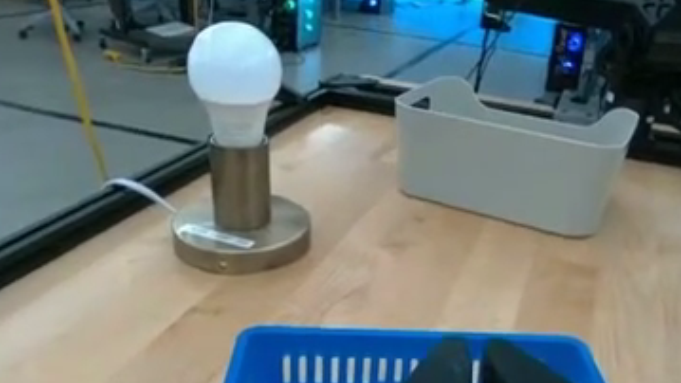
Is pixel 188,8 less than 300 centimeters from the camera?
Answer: No
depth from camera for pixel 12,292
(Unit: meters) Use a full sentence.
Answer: Pixel 12,292 sits 0.394 meters from the camera.
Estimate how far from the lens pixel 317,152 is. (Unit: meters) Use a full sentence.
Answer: The distance from the camera to pixel 317,152 is 0.644 meters.
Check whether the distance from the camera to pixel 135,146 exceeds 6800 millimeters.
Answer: No
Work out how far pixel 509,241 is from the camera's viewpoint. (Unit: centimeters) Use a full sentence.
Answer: The z-distance from the camera to pixel 509,241 is 47.9 centimeters.
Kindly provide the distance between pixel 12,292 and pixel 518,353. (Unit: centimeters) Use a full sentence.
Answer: Measured point to point, pixel 12,292 and pixel 518,353 are 37.9 centimeters apart.
